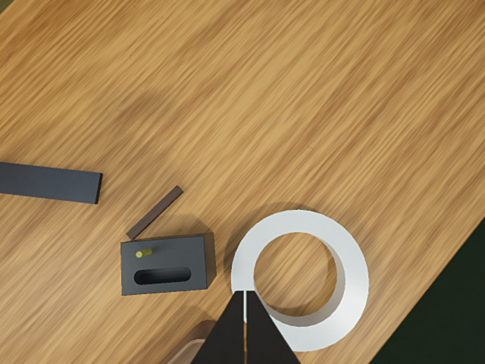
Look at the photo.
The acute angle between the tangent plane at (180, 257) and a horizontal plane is 0°.
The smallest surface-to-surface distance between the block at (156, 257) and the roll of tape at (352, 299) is 0.6 inches.
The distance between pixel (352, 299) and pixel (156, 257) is 6.3 inches.
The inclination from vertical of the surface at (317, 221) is 90°.
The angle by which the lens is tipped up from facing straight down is 8°.
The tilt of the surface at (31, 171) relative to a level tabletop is 0°.
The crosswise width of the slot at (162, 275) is 0.4 inches.
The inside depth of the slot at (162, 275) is 0.6 inches.
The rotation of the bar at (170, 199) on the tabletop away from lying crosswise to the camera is 44°.
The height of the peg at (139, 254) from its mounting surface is 0.7 inches.
